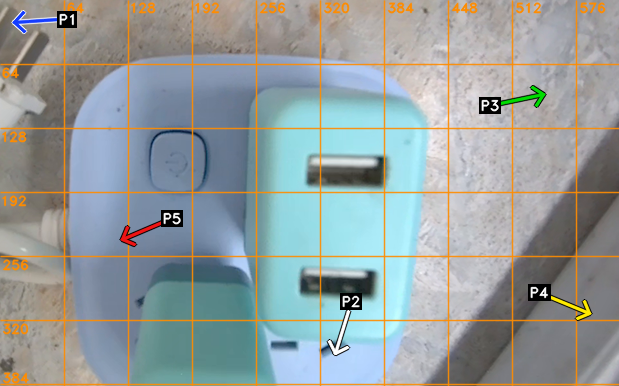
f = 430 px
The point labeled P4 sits 7in from the camera.
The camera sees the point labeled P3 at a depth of 7in.
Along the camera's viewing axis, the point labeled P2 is 5in out.
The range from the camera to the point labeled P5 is 4in.
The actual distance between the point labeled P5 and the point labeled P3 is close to 6in.
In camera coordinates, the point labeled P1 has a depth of 4in.
